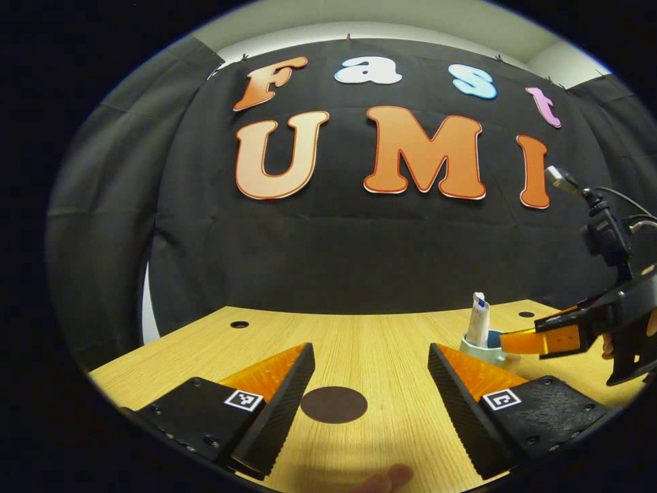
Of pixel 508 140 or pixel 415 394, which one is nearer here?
pixel 415 394

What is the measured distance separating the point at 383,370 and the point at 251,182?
2.125ft

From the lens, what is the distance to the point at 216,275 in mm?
662

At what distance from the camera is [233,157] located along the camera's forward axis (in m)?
0.635

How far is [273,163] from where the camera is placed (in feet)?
1.990

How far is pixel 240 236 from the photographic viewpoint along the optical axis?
64.4cm

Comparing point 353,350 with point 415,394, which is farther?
point 353,350

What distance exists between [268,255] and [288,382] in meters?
0.565

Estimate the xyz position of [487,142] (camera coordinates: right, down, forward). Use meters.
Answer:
(0.494, -0.398, 0.497)

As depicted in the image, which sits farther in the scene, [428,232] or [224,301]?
[224,301]

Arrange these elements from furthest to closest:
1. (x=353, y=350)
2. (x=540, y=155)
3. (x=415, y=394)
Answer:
(x=540, y=155)
(x=353, y=350)
(x=415, y=394)

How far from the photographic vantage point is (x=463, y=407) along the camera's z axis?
5.9 centimetres

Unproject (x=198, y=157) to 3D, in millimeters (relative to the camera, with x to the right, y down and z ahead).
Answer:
(-472, -346, 610)

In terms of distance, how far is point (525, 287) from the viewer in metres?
0.527

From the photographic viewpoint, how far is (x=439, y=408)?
193 millimetres

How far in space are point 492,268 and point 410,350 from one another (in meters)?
0.415

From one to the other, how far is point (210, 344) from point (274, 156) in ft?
1.966

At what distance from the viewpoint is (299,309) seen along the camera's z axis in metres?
0.641

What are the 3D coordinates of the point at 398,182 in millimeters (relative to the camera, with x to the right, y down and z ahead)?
(186, -202, 555)

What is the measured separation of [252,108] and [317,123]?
293 mm

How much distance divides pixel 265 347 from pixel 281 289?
0.792 feet

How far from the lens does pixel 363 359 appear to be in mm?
366

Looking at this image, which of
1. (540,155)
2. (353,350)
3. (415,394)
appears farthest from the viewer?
(540,155)
